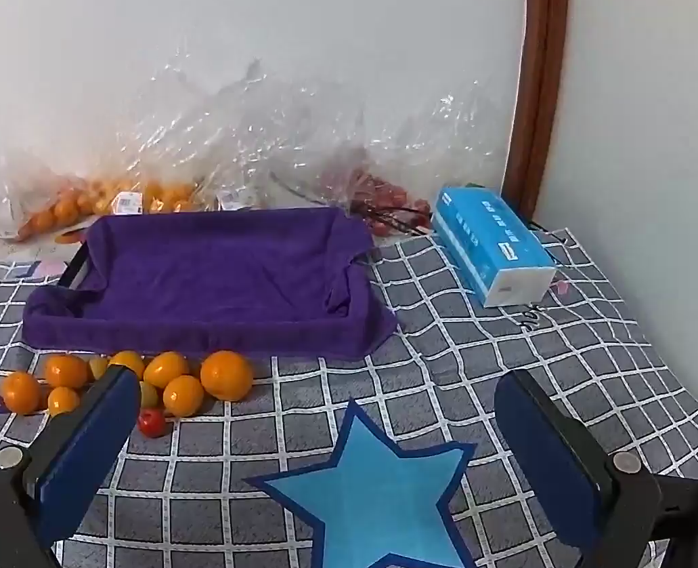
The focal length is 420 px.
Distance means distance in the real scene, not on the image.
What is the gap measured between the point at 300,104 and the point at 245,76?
0.509ft

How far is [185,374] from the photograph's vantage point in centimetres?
32.8

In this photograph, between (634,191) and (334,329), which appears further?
(634,191)

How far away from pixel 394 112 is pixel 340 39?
0.146 m

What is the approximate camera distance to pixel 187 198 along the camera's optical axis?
548mm

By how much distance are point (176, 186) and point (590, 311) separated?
572 mm

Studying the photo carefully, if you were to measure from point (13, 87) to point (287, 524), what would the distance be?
0.727 m

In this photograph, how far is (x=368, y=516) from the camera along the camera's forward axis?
0.839ft

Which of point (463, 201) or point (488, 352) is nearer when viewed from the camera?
point (488, 352)

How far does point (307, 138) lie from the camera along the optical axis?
480 mm

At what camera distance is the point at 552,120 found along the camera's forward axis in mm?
605

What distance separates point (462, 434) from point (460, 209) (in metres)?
0.258

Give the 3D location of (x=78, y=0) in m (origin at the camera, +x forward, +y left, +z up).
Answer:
(0.412, 0.396, 0.414)

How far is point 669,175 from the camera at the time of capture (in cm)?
38.9

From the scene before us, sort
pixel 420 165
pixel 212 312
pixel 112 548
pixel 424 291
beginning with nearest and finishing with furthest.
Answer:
pixel 112 548 < pixel 212 312 < pixel 424 291 < pixel 420 165

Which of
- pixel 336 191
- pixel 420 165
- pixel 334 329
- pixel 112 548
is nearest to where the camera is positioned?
pixel 112 548

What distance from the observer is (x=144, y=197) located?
1.719ft

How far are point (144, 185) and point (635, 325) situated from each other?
697 mm

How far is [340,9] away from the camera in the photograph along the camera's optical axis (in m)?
0.510

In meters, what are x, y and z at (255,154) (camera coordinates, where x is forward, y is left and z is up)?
(0.504, 0.118, 0.163)

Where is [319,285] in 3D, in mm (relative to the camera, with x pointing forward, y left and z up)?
(448, 32, -1)

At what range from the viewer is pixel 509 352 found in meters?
0.375

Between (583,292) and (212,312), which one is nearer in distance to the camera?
(212,312)
